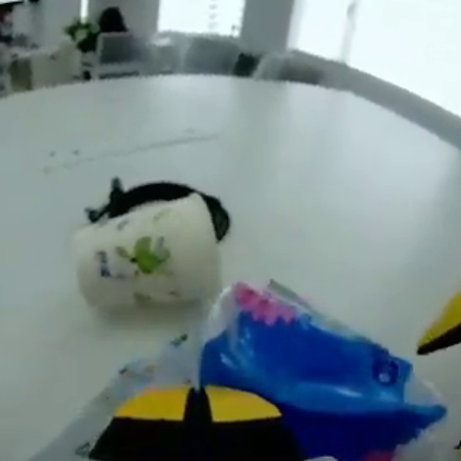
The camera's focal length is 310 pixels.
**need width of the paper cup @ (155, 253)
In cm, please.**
5.8

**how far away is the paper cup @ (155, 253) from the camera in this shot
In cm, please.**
17.1

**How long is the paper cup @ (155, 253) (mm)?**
83

